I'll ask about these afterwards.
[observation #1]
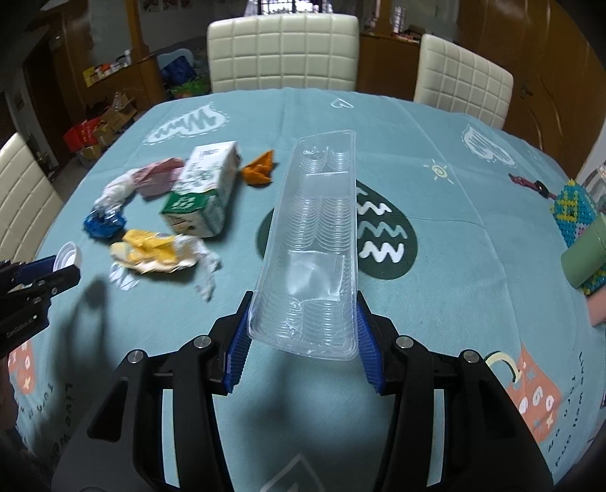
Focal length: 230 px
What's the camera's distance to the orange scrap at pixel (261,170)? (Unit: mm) About 245 mm.
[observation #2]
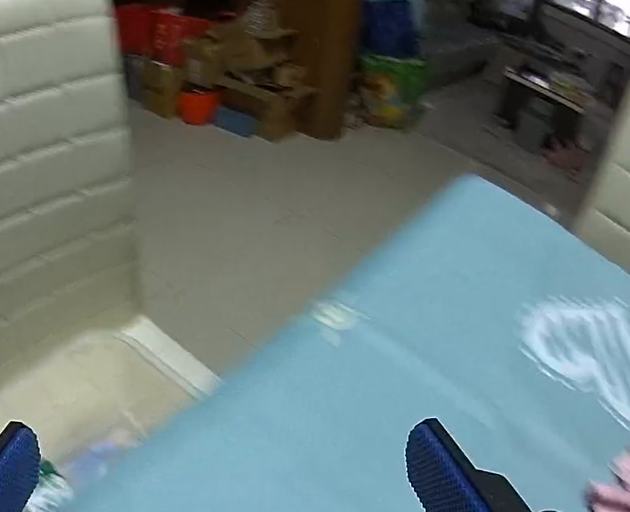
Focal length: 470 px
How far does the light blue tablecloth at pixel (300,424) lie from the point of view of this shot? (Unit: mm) About 251 mm.
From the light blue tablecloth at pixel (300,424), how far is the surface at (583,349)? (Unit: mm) About 254 mm.
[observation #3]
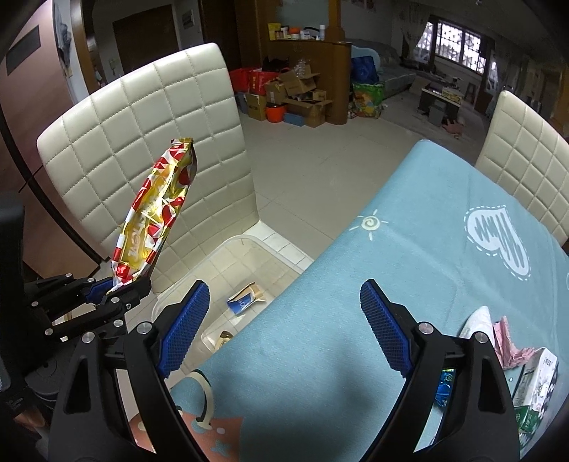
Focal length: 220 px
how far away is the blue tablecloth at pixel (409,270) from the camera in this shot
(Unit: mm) About 204 mm.
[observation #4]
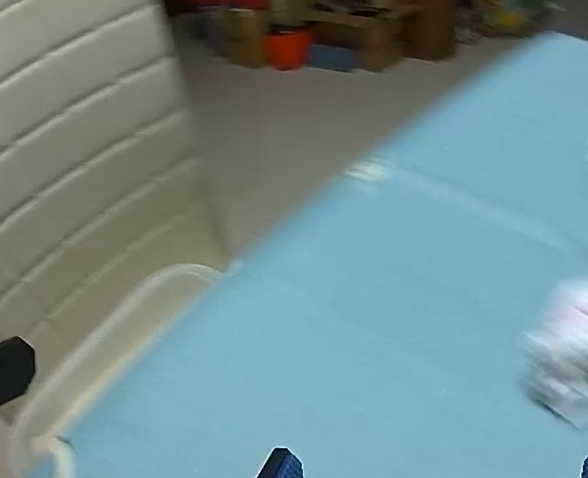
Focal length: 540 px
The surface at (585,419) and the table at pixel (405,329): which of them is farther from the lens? The table at pixel (405,329).
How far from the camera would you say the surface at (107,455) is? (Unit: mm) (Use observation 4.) About 228 mm.
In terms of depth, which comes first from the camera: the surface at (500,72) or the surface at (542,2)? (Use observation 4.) The surface at (500,72).
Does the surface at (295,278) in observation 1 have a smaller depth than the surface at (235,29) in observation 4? Yes.
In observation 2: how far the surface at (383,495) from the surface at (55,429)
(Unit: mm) About 472 mm.
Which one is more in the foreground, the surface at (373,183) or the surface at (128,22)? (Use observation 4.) The surface at (373,183).
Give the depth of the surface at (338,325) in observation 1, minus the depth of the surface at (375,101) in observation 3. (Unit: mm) -1835 mm.
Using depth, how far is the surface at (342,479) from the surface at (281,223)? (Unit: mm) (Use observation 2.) About 1493 mm.
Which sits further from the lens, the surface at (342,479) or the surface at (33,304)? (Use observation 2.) The surface at (33,304).
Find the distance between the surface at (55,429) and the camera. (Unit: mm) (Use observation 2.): About 505 mm.
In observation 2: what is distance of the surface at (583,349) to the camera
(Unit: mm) About 343 mm.
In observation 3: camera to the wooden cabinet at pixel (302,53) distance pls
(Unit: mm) About 1602 mm.
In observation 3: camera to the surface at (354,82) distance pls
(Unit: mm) About 1911 mm.
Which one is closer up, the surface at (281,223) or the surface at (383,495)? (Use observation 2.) The surface at (383,495).
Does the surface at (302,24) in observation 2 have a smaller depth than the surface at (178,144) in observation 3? No.
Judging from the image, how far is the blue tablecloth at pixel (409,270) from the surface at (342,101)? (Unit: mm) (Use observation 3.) About 2100 mm.
